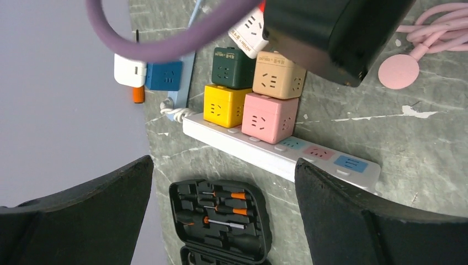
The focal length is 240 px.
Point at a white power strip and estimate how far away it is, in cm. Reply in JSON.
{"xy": [275, 157], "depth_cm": 30.9}
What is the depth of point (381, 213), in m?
0.066
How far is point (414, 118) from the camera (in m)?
0.276
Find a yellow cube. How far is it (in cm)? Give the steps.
Location: (223, 105)
Edges: (224, 126), (228, 88)
Span in pixels = √((228 − 224)² + (126 − 88)²) = 38 px
True span ≈ 6.0 cm
Distance = focal length × true span ÷ span in pixels = 240 × 6.0 ÷ 38 = 37.9 cm
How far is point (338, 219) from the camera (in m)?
0.086
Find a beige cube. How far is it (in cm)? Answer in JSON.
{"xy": [280, 75], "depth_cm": 31.3}
